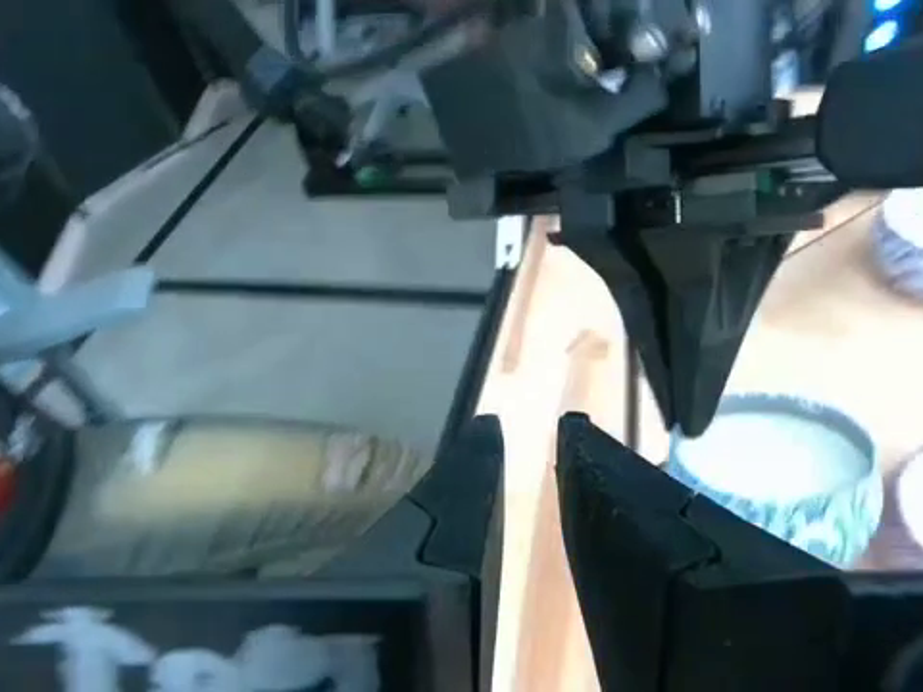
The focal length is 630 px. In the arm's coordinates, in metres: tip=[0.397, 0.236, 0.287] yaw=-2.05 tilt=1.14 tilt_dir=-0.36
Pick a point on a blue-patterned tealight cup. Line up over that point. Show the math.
Blue-patterned tealight cup: at (823, 518)
Spot straight below the gripper: below the image
Gap right in the image: about 0.065 m
Gap up in the image: about 0.021 m
Image right, in the arm's axes = (cos(yaw), sin(yaw)) = (cos(-2.05), sin(-2.05)) = (-0.461, -0.887)
Image up, in the arm's axes = (-sin(yaw), cos(yaw)) = (0.887, -0.461)
Move = gap right * image right + gap up * image up = 0.065 * (-0.461, -0.887) + 0.021 * (0.887, -0.461) = (-0.011, -0.067) m
New position = tip + move = (0.397, 0.236) + (-0.011, -0.067) = (0.386, 0.169) m
Length of the move = sqrt((-0.011)^2 + (-0.067)^2) = 0.068 m
Already lined up (within 0.02 m)? 0.068 >= 0.02, so no
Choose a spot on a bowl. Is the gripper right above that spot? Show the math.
Bowl: at (781, 460)
Spot straight below the gripper: below the image
Gap right in the image: about 0.061 m
Gap up in the image: about 0.045 m
Image right, in the arm's axes = (cos(yaw), sin(yaw)) = (cos(-2.05), sin(-2.05)) = (-0.461, -0.887)
Image up, in the arm's axes = (-sin(yaw), cos(yaw)) = (0.887, -0.461)
Move = gap right * image right + gap up * image up = 0.061 * (-0.461, -0.887) + 0.045 * (0.887, -0.461) = (0.012, -0.075) m
New position = tip + move = (0.397, 0.236) + (0.012, -0.075) = (0.409, 0.161) m
Length of the move = sqrt(0.012^2 + (-0.075)^2) = 0.076 m
Lined up (within 0.02 m)? 0.076 >= 0.02, so no
